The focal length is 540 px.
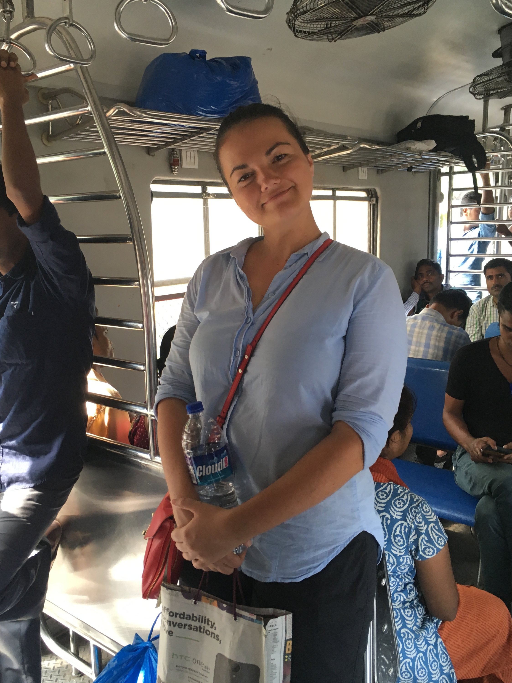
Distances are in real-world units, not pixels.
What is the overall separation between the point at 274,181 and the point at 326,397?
0.47 metres

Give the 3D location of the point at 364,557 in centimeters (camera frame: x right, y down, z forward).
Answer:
(22, 44, 111)

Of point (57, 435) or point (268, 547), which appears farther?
point (57, 435)

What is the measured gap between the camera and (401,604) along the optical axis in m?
1.39

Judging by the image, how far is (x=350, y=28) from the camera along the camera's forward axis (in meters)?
2.77

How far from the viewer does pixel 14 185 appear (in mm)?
1462

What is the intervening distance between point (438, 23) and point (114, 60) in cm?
264

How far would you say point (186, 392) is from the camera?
1.32 meters

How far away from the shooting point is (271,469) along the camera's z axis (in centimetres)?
109

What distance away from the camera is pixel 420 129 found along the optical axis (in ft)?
16.8

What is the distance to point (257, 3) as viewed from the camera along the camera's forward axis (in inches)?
128

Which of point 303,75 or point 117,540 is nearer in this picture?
point 117,540

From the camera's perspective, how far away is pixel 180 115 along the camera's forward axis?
266 centimetres

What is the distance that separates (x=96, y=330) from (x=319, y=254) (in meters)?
1.43

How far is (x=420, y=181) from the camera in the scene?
6.22 metres

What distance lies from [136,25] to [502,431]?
282 cm

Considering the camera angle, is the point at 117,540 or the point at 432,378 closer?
the point at 117,540

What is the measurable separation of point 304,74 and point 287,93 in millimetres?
210

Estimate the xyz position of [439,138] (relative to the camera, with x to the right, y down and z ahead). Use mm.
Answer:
(1688, -1867, 5041)

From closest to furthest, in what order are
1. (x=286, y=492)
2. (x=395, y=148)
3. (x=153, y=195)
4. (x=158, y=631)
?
(x=286, y=492)
(x=158, y=631)
(x=153, y=195)
(x=395, y=148)

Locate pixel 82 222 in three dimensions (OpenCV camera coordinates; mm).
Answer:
(-941, -649, 2935)

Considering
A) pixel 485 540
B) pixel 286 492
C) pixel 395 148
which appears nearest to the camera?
pixel 286 492

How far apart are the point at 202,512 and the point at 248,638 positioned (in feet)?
0.80
